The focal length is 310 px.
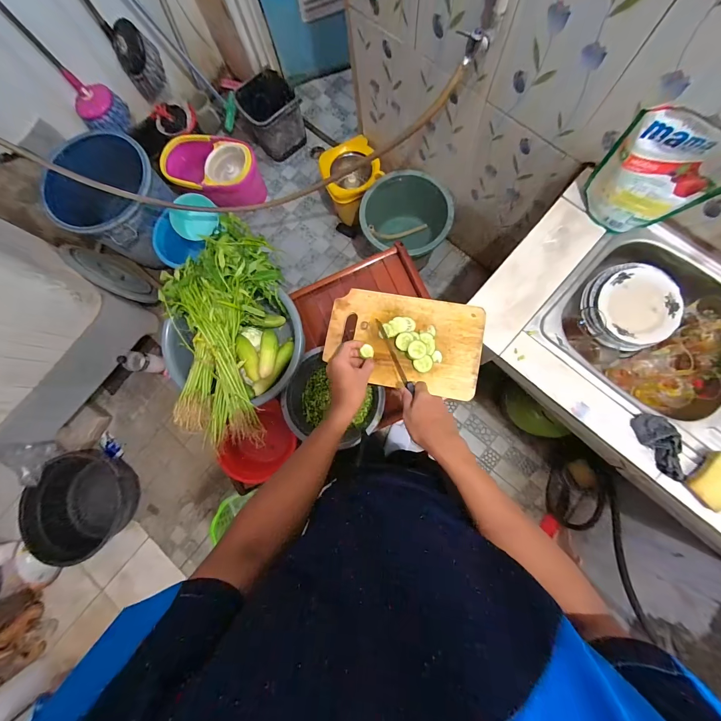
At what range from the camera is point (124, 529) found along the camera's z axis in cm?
134.3

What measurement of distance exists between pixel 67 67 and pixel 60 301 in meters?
0.92

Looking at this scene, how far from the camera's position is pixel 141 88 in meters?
1.37

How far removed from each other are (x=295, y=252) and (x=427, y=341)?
1134 mm

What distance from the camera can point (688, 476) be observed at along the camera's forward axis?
0.62 meters

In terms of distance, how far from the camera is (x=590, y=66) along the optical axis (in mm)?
612

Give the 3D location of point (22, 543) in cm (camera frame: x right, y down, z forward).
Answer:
(-143.2, 77.7, 133.0)

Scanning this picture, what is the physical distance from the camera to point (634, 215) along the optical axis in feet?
2.16

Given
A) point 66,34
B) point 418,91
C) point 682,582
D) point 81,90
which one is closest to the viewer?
point 682,582

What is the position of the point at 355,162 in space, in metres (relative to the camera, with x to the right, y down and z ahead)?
(-0.022, -0.816, 1.292)

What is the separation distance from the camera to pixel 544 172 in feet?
2.78

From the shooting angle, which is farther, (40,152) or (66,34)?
(40,152)

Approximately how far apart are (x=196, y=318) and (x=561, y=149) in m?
0.94

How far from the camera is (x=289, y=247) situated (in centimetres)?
151.9

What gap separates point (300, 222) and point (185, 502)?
1407 millimetres

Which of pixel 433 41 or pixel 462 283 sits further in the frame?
pixel 462 283

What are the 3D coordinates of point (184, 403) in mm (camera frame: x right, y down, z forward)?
(-366, 89, 652)

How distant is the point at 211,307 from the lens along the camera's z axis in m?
0.66

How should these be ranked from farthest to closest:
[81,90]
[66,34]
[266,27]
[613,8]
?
[266,27] → [81,90] → [66,34] → [613,8]

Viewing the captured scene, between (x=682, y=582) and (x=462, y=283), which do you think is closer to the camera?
(x=682, y=582)

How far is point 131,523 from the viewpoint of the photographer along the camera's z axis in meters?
1.34

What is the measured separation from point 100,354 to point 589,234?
1.67 m

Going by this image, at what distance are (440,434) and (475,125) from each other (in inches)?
35.58
